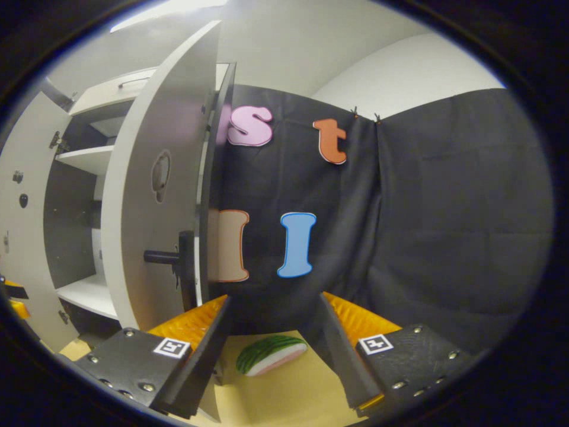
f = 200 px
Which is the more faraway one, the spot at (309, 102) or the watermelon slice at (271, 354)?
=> The spot at (309, 102).
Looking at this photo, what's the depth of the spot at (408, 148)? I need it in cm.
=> Approx. 83.0 centimeters.
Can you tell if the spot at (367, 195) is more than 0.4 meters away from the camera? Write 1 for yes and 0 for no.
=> 1
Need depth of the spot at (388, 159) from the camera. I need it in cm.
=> Approx. 94.9 centimeters.
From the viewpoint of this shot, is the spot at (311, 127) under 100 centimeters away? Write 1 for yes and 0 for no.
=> 1
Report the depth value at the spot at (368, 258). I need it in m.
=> Approx. 0.911 meters.
